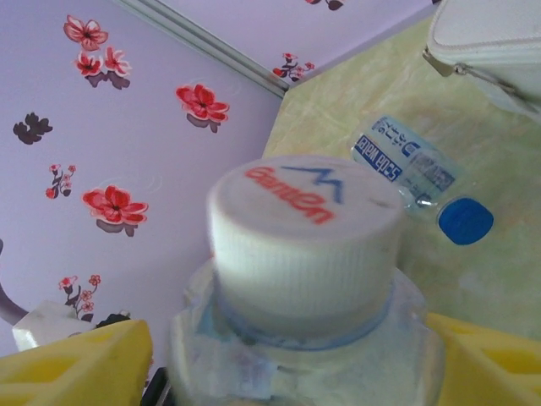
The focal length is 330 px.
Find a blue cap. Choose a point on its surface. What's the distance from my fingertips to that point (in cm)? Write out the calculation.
Where the fingertips would meet: pixel (279, 332), depth ≈ 9.3 cm
Blue cap: pixel (465, 220), depth ≈ 23.0 cm
Forward = object depth − fingertip depth = 23.0 − 9.3 = 13.7 cm
Right of the fingertips ≈ 13.4 cm
Down from the fingertips ≈ -2.5 cm
Total distance = √(forward² + right² + down²) = √(13.7² + 13.4² + (-2.5)²) = 19.3 cm
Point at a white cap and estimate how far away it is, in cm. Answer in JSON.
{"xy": [305, 227], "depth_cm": 7.0}
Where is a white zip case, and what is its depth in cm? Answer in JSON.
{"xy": [485, 41], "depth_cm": 19.8}
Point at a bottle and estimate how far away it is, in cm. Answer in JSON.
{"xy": [434, 188], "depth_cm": 23.8}
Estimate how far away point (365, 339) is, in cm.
7.8
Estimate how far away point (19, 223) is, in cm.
56.5
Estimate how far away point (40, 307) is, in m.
0.134
